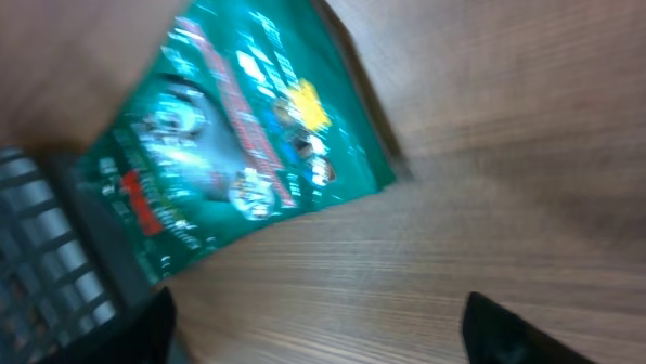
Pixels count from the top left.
Measured from the camera, the closer of the point at column 521, row 179 and the point at column 26, row 237 is the point at column 521, row 179.
The actual distance between the point at column 521, row 179 and the point at column 201, row 316 is close to 32.0 cm.
The camera depth at the point at column 331, row 272 is 22.2 cm.
